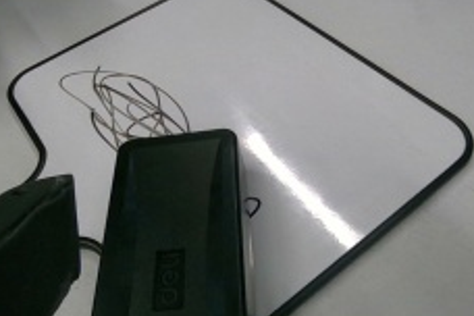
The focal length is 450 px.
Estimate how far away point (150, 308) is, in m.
0.14
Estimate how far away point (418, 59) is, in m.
0.24
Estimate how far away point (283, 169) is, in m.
0.20
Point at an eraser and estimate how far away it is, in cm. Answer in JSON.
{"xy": [171, 271], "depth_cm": 14.6}
